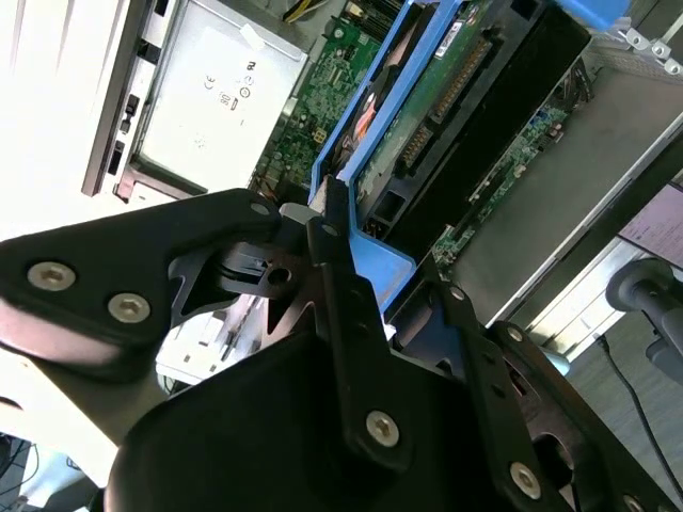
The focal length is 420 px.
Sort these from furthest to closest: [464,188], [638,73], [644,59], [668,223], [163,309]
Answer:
[668,223], [638,73], [644,59], [464,188], [163,309]

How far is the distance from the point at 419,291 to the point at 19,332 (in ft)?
0.33

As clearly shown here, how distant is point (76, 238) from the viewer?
0.07m

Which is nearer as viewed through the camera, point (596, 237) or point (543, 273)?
point (596, 237)

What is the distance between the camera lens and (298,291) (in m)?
0.11

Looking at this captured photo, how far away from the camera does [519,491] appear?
66 mm

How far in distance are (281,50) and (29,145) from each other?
1.146ft

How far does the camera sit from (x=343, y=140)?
206 mm

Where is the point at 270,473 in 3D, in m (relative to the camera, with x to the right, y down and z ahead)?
(-0.010, 0.030, 0.058)

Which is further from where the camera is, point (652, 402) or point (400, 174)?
point (652, 402)

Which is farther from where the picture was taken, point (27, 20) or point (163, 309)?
point (27, 20)

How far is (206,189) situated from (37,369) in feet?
0.86

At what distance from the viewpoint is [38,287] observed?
62mm

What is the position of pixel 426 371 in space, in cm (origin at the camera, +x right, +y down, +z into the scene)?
(1.8, 2.5, 9.0)

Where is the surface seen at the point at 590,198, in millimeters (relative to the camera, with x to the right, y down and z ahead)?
(192, -42, 320)

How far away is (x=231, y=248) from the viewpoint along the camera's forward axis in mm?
100

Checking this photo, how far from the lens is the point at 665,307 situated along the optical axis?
0.50 m

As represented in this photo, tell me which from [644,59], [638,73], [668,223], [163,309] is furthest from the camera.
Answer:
[668,223]

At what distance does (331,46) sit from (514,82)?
0.31 meters

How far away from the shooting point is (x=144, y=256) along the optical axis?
77 mm

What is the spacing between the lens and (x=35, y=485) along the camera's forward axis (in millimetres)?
1939

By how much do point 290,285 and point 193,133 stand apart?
0.22 m

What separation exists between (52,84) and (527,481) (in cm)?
51.4
